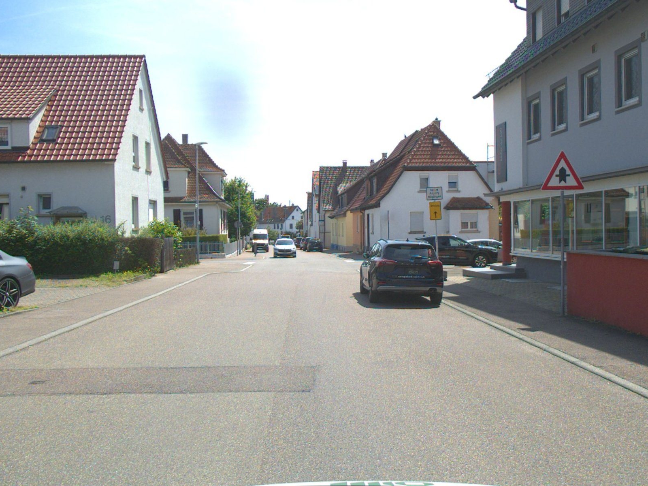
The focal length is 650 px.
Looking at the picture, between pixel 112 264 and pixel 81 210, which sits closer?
pixel 112 264

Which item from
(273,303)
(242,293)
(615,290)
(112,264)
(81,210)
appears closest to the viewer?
(615,290)

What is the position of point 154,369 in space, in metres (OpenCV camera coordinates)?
(-2.07, 1.46, 8.06)

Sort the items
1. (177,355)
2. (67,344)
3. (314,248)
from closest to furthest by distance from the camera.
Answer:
(177,355), (67,344), (314,248)

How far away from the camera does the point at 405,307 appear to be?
15.0m

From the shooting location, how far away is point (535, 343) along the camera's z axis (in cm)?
981

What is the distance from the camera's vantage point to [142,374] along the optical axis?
7.68 metres

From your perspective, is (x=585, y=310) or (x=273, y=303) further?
(x=273, y=303)

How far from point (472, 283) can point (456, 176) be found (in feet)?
88.1

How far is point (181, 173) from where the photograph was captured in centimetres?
5457

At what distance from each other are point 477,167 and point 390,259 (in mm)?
38153

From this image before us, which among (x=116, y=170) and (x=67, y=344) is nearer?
(x=67, y=344)

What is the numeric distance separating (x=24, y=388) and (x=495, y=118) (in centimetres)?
2085

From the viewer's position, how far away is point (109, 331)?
11.3 meters

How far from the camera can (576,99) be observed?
18.1 m

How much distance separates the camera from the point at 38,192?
2680cm

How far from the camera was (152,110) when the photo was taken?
33.1 metres

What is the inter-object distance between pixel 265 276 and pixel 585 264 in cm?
1632

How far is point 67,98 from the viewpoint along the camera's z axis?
95.8ft

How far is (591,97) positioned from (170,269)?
18114mm

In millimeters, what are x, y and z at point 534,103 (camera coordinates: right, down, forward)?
(6992, -4420, 21468)

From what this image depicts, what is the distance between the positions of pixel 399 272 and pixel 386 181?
3391cm

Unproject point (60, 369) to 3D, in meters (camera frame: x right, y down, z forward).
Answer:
(-3.20, 1.47, 8.10)
